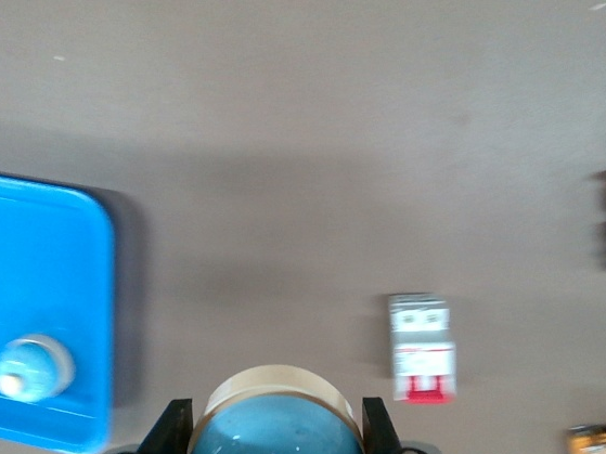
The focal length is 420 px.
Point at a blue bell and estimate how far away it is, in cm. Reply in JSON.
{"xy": [275, 451], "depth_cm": 11.7}
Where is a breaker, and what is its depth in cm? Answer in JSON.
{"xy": [423, 348], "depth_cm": 29.2}
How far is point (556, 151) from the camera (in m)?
0.306
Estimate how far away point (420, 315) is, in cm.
30.9
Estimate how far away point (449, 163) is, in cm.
31.9
